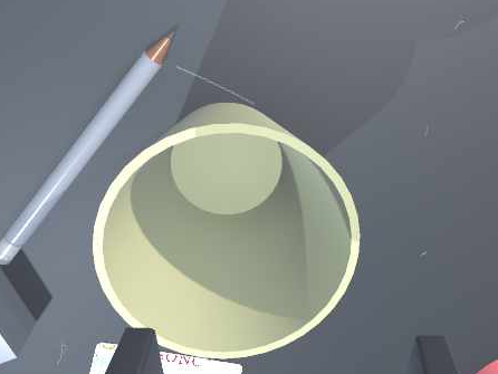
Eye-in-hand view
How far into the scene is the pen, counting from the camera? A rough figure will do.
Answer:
228 millimeters
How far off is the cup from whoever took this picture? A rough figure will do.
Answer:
239 millimeters
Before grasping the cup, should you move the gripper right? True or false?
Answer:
False
